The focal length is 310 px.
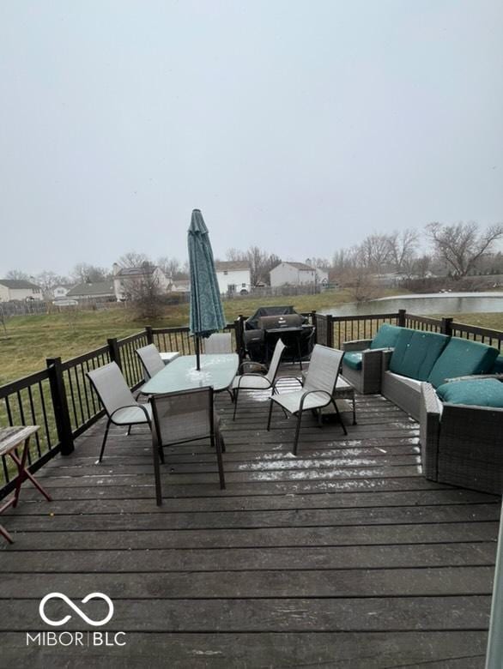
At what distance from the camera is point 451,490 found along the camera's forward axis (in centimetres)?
216

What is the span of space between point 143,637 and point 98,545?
0.68 metres

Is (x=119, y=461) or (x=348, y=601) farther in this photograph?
(x=119, y=461)

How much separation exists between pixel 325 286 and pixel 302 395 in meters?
11.8

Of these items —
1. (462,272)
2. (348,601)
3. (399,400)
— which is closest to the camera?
(348,601)

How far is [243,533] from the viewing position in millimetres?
1854

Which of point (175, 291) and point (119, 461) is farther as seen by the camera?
point (175, 291)

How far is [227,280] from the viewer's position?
21.2 metres

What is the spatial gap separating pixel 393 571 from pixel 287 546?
55 cm

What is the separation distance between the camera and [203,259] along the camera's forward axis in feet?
11.0

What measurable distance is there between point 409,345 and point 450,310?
217cm

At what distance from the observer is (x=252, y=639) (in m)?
1.29

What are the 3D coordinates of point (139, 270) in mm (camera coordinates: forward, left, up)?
(17344, 6277, 3583)

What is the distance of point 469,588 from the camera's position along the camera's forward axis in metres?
1.46

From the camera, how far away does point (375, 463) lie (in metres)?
2.52

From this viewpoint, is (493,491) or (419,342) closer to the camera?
(493,491)

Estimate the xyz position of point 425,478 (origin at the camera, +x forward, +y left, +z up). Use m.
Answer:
(2.29, -1.29, -1.07)

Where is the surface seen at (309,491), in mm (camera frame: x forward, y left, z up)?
(2211, -414, -1125)

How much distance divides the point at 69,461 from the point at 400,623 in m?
2.75

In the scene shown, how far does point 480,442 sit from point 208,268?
282cm

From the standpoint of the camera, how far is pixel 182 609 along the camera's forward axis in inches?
56.2

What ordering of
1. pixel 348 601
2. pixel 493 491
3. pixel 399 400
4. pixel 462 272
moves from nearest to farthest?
1. pixel 348 601
2. pixel 493 491
3. pixel 462 272
4. pixel 399 400

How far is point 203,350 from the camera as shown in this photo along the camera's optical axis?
7.09 m
